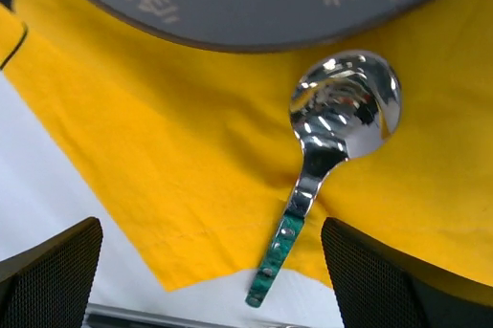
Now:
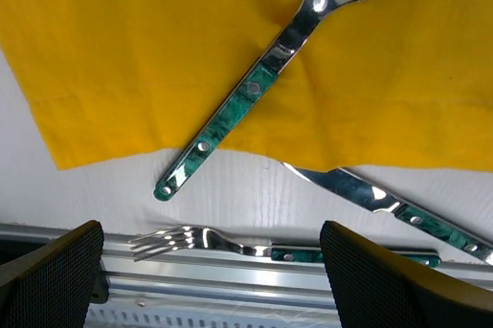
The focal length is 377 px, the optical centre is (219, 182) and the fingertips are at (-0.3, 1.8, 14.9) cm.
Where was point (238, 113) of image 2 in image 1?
[284, 249]
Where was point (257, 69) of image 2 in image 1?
[285, 216]
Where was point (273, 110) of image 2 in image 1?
[314, 244]
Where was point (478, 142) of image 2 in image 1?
out of view
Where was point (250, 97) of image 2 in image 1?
[288, 237]
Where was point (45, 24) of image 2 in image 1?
[134, 201]
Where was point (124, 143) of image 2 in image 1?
[208, 269]
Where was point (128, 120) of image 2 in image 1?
[206, 253]
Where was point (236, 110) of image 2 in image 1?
[282, 247]
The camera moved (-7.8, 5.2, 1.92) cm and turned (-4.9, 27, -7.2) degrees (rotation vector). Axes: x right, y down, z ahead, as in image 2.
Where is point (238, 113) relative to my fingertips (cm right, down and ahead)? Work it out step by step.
Same point in image 1: (284, 249)
Lens distortion: small
Corrected for the turn = (284, 249) rotated by (4.9, -27, 7.2) degrees = (96, 214)
Disparity in x = 96 − 238 = -142 px
Pixels from centre = 96 − 219 = -123 px
Depth = (focal length × move right − pixels from centre × move ahead) ÷ disparity = (377 × (-7.8) − (-123) × 1.92) ÷ (-142) = (-2940.6 − (-236.16)) ÷ (-142) = -2704.44 ÷ (-142) = 19.0 cm
Right of the camera = (x − centre x) × depth ÷ focal length = (238 − 219) × 19.0 ÷ 377 = 1.0 cm
Down from the camera = (y − centre y) × depth ÷ focal length = (113 − 182) × 19.0 ÷ 377 = -3.5 cm
From the fingertips = (right, down, depth) − fingertips = (1.0, -3.5, 19.0) − (-0.3, 1.8, 14.9) = (1.3, -5.3, 4.1) cm
Would closing now pinch that exact spot? no
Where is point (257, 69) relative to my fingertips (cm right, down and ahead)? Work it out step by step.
Same point in image 1: (285, 216)
Lens distortion: small
Corrected for the turn = (285, 216) rotated by (4.9, -27, 7.2) degrees = (101, 180)
Disparity in x = 101 − 257 = -156 px
Pixels from centre = 101 − 219 = -118 px
Depth = (focal length × move right − pixels from centre × move ahead) ÷ disparity = (377 × (-7.8) − (-118) × 1.92) ÷ (-156) = (-2940.6 − (-226.56)) ÷ (-156) = -2714.04 ÷ (-156) = 17.4 cm
Right of the camera = (x − centre x) × depth ÷ focal length = (257 − 219) × 17.4 ÷ 377 = 1.8 cm
Down from the camera = (y − centre y) × depth ÷ focal length = (69 − 182) × 17.4 ÷ 377 = -5.2 cm
From the fingertips = (right, down, depth) − fingertips = (1.8, -5.2, 17.4) − (-0.3, 1.8, 14.9) = (2.1, -7.0, 2.5) cm
Would closing now pinch that exact spot? no
